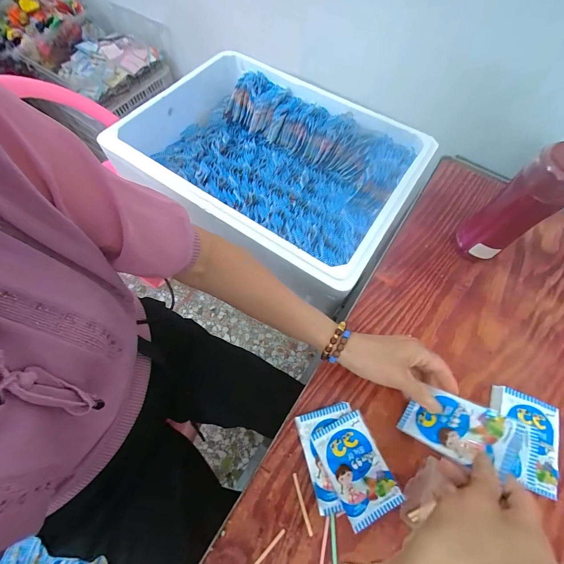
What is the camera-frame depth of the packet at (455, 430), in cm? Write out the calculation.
Edges: (402, 413), (529, 458)
Real span across the view: about 14.5 cm
Span in the image = sqrt((529 - 402)^2 + (458 - 413)^2) = 135 px
Focal length: about 270 px
Distance from the camera = focal length * real span / span in the image = 270 * 14.5 / 135 = 29.0 cm
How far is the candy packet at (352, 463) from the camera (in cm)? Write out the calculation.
Edges: (331, 424), (380, 517)
Real span across the view: about 12.5 cm
Span in the image = sqrt((380 - 331)^2 + (517 - 424)^2) = 105 px
Distance from the camera = focal length * real span / span in the image = 270 * 12.5 / 105 = 32.1 cm
